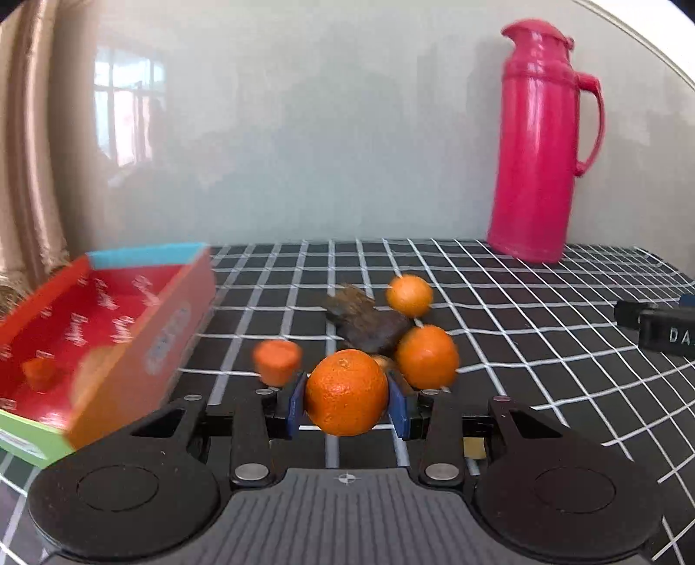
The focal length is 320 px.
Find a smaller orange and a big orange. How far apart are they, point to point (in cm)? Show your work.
Smaller orange: at (409, 294), depth ≈ 28.2 cm
Big orange: at (346, 393), depth ≈ 11.8 cm
Offset across the image ≈ 6.8 cm
Depth offset = 28.2 − 11.8 = 16.4 cm
Distance = √(offset across the image² + depth offset²) = √(6.8² + 16.4²) = 17.8 cm
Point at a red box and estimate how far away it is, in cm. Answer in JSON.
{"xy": [143, 343], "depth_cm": 17.3}
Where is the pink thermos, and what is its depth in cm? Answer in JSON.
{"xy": [541, 144], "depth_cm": 36.3}
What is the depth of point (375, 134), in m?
0.450
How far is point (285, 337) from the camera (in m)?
0.270
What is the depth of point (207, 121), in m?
0.418
